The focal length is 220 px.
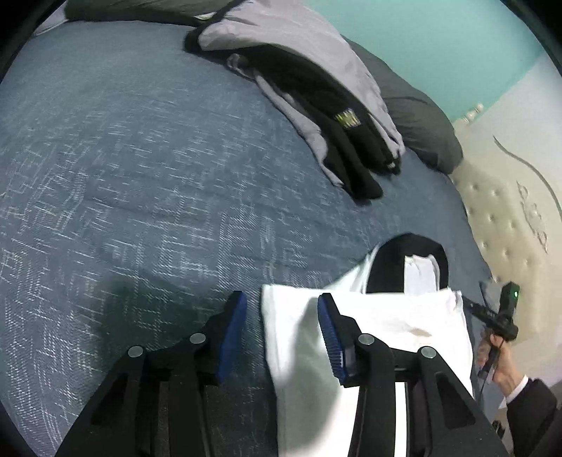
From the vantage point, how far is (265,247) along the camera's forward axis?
154 millimetres

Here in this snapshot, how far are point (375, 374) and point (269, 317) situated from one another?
0.256ft

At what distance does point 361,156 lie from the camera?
292 millimetres

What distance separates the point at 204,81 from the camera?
0.221m

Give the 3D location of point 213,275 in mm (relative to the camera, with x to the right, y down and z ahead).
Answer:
(-41, 21, 124)

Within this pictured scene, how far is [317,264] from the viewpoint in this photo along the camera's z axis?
6.81 inches

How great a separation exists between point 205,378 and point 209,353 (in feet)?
0.033

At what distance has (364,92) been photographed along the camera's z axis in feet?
0.986

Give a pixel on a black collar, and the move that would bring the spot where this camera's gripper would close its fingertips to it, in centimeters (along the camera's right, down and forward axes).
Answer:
(388, 269), offset (9.6, -0.8, 4.5)

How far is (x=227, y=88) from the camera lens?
9.33 inches

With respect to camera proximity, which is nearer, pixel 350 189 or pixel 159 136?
pixel 159 136

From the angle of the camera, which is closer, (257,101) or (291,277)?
(291,277)

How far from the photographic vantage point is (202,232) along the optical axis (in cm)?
13.3

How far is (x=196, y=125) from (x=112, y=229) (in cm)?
12.9

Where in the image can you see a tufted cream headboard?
(506, 218)

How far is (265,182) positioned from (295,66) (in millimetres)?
205

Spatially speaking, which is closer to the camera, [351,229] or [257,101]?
[351,229]

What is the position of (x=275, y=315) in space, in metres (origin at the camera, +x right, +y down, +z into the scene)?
(-0.004, 0.045, 0.124)

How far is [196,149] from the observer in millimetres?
161
